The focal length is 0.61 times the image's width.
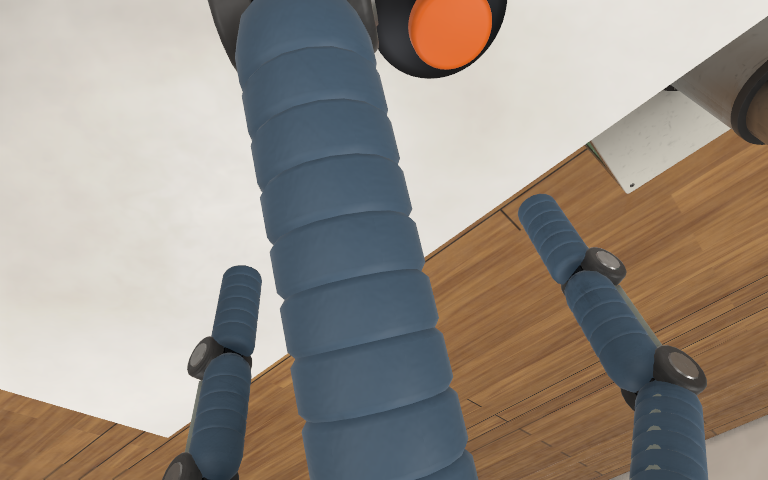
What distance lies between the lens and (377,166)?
4.7 centimetres

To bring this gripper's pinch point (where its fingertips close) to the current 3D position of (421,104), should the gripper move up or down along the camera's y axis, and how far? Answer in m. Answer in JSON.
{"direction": "up", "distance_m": 0.102}

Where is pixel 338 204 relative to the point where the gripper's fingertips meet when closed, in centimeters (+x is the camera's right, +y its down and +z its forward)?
(0.1, 2.2, -13.0)

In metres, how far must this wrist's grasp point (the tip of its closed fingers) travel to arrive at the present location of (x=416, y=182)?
0.338

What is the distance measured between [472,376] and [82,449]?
1804 millimetres

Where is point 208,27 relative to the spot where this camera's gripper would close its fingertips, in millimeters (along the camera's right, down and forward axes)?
(-134, -144, 205)

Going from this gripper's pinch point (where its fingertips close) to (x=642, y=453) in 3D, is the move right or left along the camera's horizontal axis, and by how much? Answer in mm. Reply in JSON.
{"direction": "right", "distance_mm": 67}

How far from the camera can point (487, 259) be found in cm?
168.9

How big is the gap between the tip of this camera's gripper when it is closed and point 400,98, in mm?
289

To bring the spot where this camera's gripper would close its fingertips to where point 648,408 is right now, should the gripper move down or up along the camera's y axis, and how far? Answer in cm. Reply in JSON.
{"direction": "down", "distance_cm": 6.9}

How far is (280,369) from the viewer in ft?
6.430

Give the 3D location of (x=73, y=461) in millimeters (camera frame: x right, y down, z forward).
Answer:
(-1446, 1032, 2221)

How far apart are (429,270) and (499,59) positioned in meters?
1.287

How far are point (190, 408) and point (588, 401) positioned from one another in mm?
2338

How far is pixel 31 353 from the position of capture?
0.604 meters

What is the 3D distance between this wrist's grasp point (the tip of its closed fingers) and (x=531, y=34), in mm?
320

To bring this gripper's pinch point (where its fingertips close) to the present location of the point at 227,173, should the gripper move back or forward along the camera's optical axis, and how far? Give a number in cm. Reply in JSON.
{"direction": "forward", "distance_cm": 29.6}

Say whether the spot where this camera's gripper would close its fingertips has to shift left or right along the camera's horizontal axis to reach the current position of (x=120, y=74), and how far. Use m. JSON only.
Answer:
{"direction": "left", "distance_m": 0.212}

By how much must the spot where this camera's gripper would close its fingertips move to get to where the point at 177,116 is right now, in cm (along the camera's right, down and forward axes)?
(-17.8, -8.5, 25.0)

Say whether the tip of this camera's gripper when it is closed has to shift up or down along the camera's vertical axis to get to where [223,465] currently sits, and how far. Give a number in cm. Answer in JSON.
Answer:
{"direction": "down", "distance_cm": 9.1}
